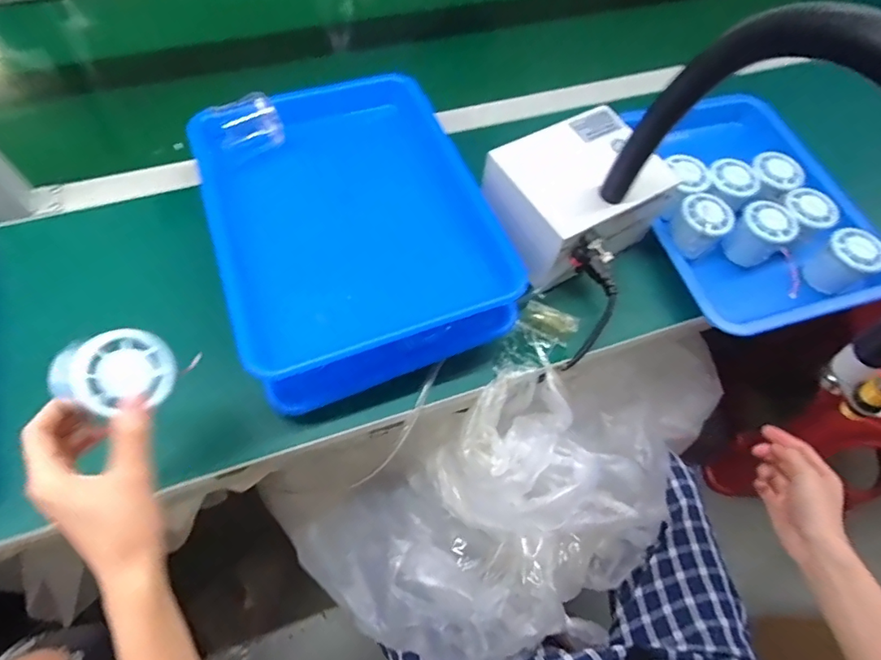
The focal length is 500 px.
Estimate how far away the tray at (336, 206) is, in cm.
50.0
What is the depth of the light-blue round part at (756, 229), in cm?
58.6
